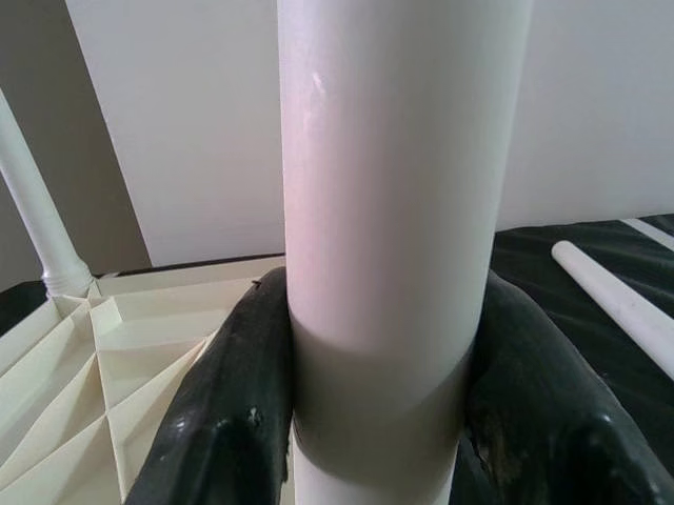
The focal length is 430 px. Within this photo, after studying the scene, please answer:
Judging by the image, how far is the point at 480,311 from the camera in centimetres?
7.1

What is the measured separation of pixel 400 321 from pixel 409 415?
1.8 centimetres

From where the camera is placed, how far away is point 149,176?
0.59m

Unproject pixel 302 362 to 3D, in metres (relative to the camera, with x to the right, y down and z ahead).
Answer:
(-0.006, 0.019, 0.072)

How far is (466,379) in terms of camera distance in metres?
0.07

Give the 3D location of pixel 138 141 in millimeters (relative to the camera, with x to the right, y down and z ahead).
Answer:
(-269, -144, 576)

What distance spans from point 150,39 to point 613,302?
59.3 cm

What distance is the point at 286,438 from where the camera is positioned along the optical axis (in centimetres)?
6.7

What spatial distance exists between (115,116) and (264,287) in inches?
23.11

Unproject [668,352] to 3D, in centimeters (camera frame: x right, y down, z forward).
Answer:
(26.5, 8.5, 33.7)

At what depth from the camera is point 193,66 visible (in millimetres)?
524

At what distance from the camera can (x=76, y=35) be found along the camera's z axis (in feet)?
1.73

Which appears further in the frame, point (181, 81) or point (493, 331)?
point (181, 81)

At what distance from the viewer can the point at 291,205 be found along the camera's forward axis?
0.07m

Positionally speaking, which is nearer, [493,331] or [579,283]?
[493,331]

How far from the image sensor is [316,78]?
58 mm

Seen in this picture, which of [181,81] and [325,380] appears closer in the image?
[325,380]

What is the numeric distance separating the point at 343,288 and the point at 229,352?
0.02 metres

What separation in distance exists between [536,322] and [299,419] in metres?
0.04

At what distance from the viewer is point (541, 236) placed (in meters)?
0.56
